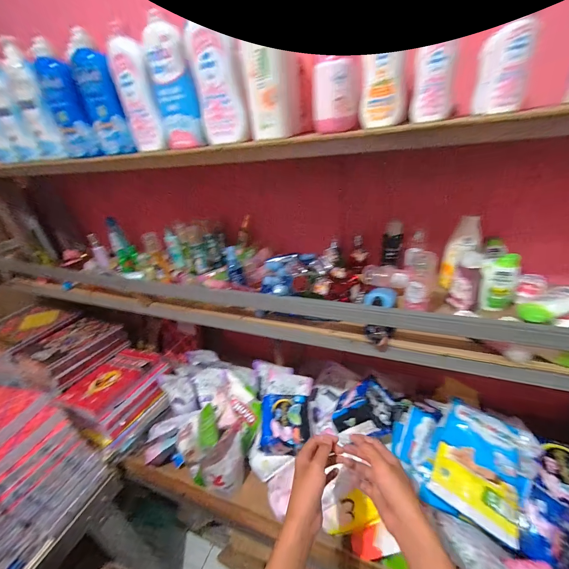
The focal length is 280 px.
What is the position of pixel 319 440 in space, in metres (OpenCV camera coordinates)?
(0.060, 0.268, 0.474)

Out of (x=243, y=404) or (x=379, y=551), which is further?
(x=243, y=404)

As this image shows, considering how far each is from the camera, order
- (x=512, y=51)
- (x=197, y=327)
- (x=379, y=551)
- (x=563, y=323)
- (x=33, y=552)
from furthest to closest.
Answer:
(x=197, y=327), (x=33, y=552), (x=379, y=551), (x=563, y=323), (x=512, y=51)

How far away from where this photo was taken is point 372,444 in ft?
1.498

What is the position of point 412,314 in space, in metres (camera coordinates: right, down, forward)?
(0.255, 0.060, 0.548)

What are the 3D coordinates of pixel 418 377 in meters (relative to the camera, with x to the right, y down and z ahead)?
(0.414, 0.287, 0.852)

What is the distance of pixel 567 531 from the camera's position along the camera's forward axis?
1.616ft

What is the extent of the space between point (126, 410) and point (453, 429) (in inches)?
34.03

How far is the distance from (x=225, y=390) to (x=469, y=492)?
0.607 meters

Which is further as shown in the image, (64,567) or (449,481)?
(64,567)

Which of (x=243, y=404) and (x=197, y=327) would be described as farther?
(x=197, y=327)

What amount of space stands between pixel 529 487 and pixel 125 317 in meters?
1.160

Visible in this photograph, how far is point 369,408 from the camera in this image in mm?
638

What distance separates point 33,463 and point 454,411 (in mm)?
950

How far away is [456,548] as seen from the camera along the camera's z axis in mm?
493

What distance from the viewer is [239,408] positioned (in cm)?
76.4

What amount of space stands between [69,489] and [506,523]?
36.61 inches

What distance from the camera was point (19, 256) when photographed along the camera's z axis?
1.052 meters

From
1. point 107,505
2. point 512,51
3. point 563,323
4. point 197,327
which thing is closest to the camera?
point 512,51

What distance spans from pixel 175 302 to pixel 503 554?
851 mm

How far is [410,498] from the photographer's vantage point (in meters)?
0.373

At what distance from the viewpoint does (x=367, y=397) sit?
64.6 centimetres

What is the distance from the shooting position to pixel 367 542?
1.851ft
